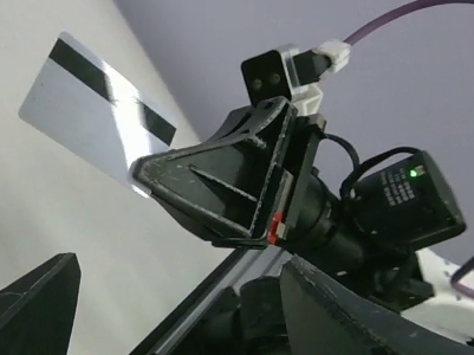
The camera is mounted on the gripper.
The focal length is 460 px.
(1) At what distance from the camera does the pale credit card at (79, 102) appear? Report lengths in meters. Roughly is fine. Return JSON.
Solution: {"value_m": 0.23}
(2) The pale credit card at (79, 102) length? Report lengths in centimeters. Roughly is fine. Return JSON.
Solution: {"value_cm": 8}
